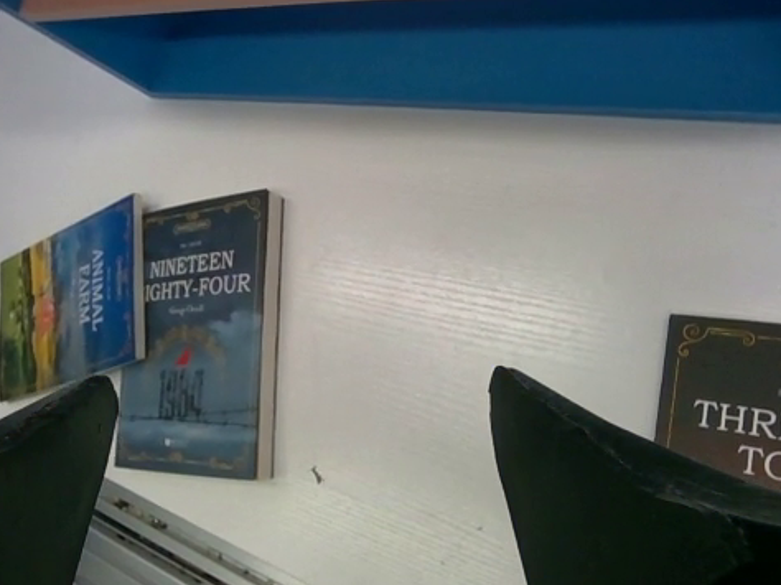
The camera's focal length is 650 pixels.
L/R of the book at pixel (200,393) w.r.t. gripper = left
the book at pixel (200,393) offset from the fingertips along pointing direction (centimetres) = 17.6
